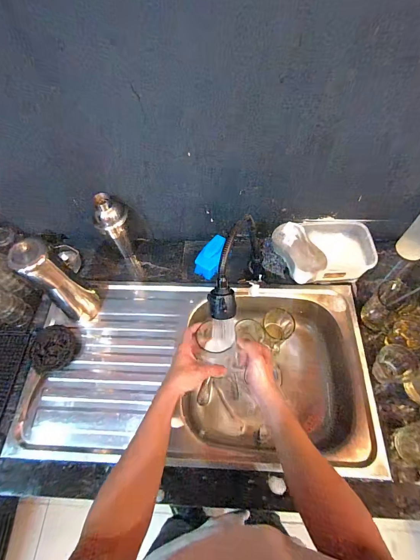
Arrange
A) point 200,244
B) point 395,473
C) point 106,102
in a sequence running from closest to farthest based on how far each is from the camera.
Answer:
point 395,473 → point 106,102 → point 200,244

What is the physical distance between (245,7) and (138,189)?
424 millimetres

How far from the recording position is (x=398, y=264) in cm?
81.6

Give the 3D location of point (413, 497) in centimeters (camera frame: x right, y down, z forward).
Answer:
(36.6, 39.1, 55.2)

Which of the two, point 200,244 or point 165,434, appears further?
point 200,244

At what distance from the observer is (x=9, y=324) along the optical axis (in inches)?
27.71

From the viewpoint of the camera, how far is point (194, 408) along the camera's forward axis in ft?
2.40

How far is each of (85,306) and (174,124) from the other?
46.8 cm

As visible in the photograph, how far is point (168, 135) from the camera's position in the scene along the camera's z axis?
0.69m

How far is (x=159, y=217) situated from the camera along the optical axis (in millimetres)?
799

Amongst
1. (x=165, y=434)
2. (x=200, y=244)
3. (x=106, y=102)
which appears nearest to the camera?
(x=165, y=434)

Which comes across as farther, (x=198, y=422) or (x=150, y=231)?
(x=150, y=231)

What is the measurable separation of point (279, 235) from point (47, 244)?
0.48m

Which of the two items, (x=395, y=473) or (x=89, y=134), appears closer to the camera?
(x=395, y=473)

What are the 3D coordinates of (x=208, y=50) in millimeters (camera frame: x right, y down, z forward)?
(-3, -461, 596)

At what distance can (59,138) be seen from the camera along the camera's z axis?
693mm

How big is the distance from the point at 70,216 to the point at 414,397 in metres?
0.90

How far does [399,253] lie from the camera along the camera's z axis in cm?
79.8

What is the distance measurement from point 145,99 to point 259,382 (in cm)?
62.8

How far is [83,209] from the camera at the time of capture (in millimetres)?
793

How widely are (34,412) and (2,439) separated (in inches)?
2.77

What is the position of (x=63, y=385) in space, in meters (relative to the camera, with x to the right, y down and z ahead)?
(-0.319, 0.230, 0.658)

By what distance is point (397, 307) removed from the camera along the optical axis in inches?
26.13
